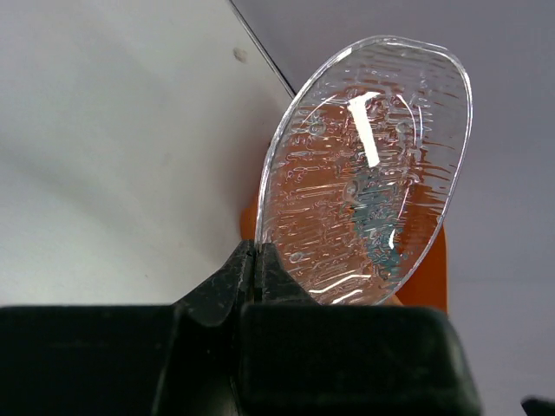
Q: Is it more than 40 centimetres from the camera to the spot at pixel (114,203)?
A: No.
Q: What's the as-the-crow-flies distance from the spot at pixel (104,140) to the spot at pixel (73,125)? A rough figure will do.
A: 3 centimetres.
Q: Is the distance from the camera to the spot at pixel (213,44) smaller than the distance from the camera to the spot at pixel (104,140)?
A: No.
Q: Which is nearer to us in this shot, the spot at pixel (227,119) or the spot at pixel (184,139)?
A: The spot at pixel (184,139).
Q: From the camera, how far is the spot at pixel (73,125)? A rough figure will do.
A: 30 centimetres.
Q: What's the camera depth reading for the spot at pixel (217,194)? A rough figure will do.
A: 43 centimetres.
